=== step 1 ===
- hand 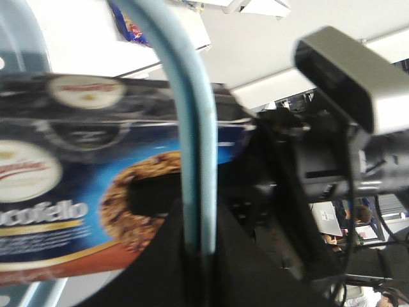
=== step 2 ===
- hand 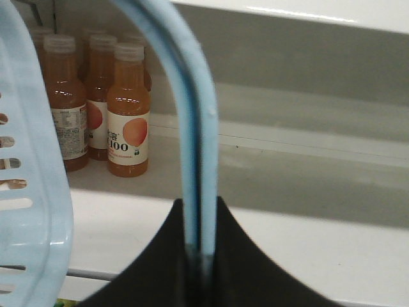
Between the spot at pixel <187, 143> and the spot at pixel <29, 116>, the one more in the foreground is the spot at pixel <187, 143>.
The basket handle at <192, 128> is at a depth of 3.5 inches.
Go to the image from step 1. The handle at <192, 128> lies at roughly 3.4 inches from the camera.
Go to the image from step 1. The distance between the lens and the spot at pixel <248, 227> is 7.6 inches.
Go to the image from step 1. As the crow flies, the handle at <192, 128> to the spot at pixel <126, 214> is 4.1 inches.
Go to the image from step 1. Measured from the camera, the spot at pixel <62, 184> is 6.0 inches away.
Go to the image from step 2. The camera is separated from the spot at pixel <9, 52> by 8.5 inches.
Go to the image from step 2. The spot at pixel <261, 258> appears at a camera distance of 2.9 inches.
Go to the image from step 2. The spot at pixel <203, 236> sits 3.5 inches from the camera.
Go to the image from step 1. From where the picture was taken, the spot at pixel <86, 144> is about 5.7 inches away.
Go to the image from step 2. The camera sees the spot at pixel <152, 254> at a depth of 3.2 inches.
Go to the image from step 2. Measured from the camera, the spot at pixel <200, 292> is 3.4 inches away.
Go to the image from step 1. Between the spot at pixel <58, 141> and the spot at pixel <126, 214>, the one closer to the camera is the spot at pixel <58, 141>.
